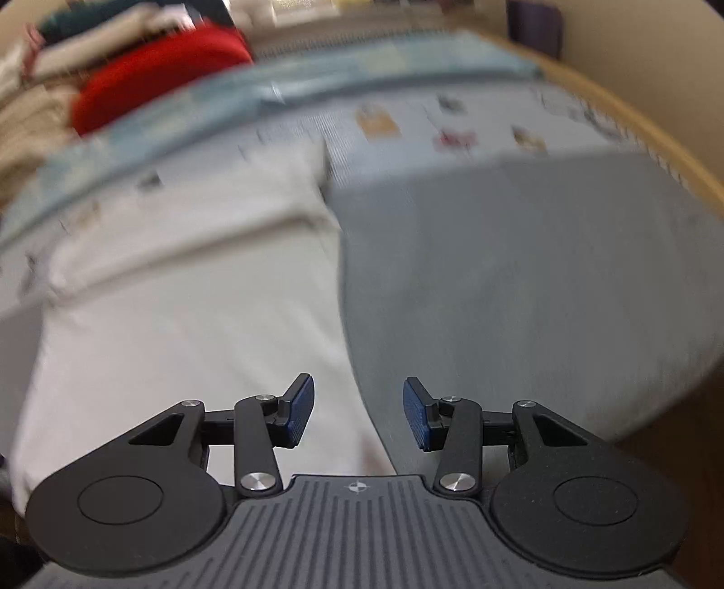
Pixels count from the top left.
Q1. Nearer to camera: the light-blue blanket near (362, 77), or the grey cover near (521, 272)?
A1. The grey cover is nearer the lens.

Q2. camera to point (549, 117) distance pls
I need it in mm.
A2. Close to 519 millimetres.

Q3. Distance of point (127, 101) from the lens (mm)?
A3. Depth: 665 millimetres.

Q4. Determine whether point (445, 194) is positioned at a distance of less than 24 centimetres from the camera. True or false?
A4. False.

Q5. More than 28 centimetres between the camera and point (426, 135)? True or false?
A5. True.

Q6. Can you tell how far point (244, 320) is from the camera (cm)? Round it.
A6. Roughly 32 centimetres.

